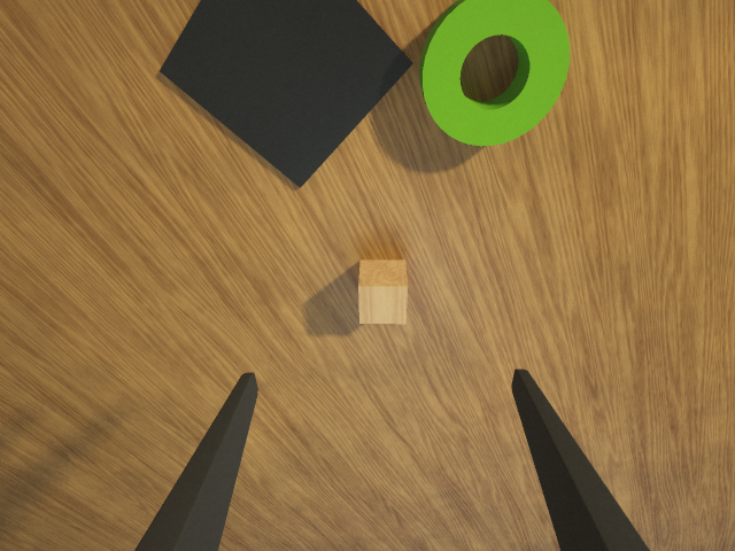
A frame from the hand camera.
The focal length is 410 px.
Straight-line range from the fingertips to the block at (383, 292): 15.3 cm.
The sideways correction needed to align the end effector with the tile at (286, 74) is 4.8 cm left.
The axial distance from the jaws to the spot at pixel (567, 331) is 16.8 cm.
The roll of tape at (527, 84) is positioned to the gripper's right.
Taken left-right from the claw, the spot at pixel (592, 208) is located 13.0 cm right.
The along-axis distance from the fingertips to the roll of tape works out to 14.3 cm.
